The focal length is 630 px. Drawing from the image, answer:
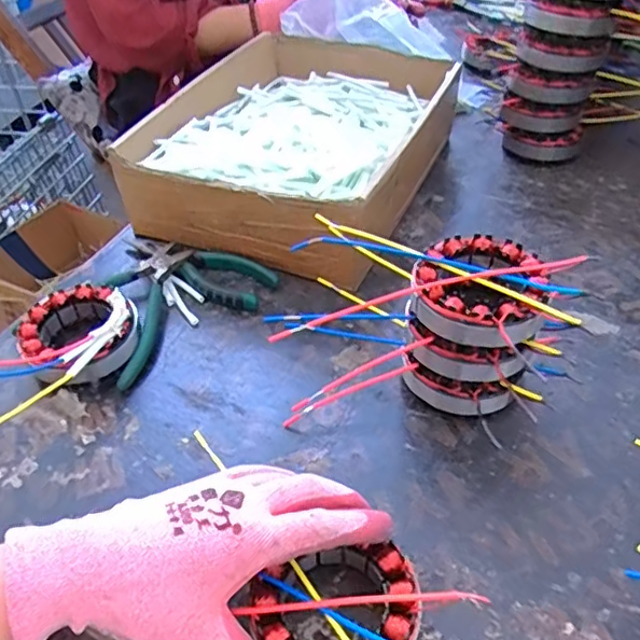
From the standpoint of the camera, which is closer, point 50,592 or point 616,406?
point 50,592

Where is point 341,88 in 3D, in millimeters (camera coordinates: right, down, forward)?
(24, -264, 717)

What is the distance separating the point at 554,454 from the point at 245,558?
0.226 meters

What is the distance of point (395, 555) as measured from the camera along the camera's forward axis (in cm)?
33.7

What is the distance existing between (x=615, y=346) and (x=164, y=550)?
14.54 inches

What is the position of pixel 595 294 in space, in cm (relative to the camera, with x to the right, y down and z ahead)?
(23.2, -2.1, 52.9)

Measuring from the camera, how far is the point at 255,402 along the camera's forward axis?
0.454 meters

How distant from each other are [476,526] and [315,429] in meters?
0.122

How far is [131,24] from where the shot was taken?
925 millimetres

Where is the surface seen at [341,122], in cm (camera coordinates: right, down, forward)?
(2.2, -21.0, 66.8)

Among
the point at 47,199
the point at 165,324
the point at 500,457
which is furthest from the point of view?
the point at 47,199

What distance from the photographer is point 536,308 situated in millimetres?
381

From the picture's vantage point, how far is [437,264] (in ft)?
1.360

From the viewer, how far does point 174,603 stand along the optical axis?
0.276 metres

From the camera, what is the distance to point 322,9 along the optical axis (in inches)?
28.57

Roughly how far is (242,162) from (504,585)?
39.0 cm

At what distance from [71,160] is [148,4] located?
1.662 ft

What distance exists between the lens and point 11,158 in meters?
1.175

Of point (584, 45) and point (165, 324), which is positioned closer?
point (165, 324)

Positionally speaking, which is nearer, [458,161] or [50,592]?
[50,592]

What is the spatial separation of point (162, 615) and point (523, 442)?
0.839 feet

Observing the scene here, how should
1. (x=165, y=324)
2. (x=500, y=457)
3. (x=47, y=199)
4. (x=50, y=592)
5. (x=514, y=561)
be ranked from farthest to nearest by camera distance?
(x=47, y=199), (x=165, y=324), (x=500, y=457), (x=514, y=561), (x=50, y=592)

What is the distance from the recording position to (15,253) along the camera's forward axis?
107.6 cm
